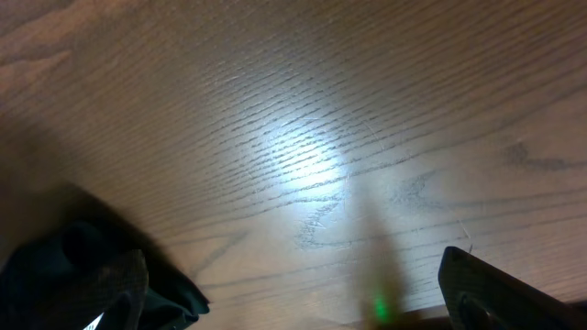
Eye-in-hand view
Do we move right or left to line up with the dark fabric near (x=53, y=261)? -> Left.
Tool tip moves 0.07 m along its heading. Still short of the dark fabric afterwards? (yes/no) -> Yes.
